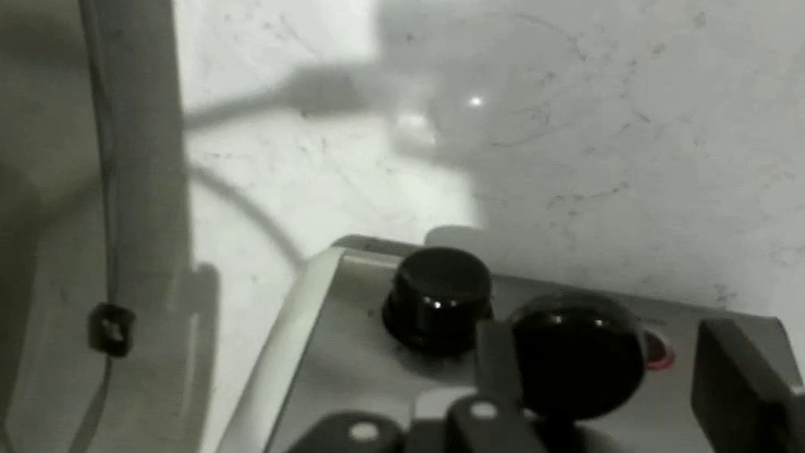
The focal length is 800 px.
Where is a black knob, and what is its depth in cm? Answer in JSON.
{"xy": [442, 293], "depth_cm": 19.9}
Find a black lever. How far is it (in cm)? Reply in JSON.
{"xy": [586, 353], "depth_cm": 16.4}
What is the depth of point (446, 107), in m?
0.232
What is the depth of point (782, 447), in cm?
12.8
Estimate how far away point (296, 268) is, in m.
0.273
